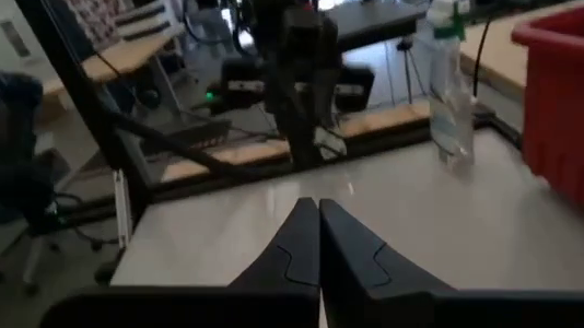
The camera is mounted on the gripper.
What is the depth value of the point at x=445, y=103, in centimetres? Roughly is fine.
56
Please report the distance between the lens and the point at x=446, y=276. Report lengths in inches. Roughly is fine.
18
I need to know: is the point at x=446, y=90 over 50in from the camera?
nope
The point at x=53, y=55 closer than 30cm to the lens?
nope
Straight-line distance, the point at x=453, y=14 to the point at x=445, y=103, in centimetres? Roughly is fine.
13
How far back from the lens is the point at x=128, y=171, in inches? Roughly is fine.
26
